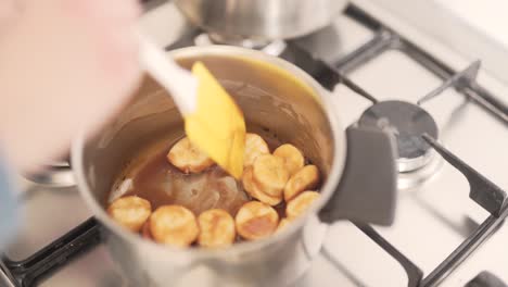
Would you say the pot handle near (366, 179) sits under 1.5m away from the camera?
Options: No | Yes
Yes

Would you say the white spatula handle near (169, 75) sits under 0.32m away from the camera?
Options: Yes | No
No

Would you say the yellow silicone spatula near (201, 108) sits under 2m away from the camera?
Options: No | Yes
Yes

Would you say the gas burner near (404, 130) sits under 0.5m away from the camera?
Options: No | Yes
No

